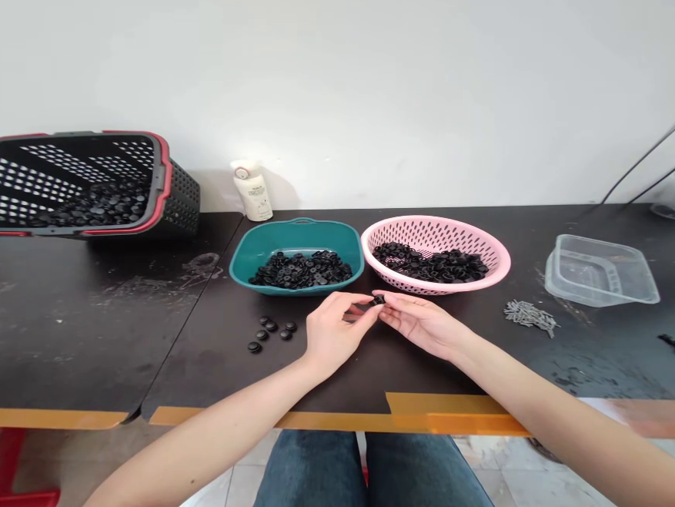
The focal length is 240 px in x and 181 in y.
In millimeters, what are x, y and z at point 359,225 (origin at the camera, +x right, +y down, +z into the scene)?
(60, -107, 705)

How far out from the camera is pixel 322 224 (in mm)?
501

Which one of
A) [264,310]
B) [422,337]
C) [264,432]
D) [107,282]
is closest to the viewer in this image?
[264,432]

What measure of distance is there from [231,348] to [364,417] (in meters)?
0.208

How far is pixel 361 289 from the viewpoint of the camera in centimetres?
49.4

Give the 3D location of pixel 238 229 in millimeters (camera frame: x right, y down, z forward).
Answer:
(-252, -80, 602)

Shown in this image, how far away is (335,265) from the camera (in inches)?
17.80

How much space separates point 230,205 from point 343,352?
57.7 centimetres

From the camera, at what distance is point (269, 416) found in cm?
24.2

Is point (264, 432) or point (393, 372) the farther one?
point (393, 372)

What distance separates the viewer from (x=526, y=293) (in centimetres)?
45.1

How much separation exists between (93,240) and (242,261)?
482mm

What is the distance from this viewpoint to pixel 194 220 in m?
0.551

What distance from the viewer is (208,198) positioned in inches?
25.03

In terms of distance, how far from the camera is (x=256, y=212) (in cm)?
59.8

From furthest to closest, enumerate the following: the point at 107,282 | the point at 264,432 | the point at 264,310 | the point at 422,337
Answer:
the point at 107,282
the point at 264,310
the point at 422,337
the point at 264,432

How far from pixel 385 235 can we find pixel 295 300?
9.99 inches

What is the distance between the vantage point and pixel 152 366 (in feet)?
1.038

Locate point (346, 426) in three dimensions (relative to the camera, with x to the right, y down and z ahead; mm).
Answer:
(9, 263, 272)

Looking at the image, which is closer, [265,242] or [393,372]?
[393,372]

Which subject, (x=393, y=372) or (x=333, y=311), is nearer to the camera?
(x=333, y=311)

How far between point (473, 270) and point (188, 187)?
1.999 ft

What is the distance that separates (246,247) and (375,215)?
39.5cm
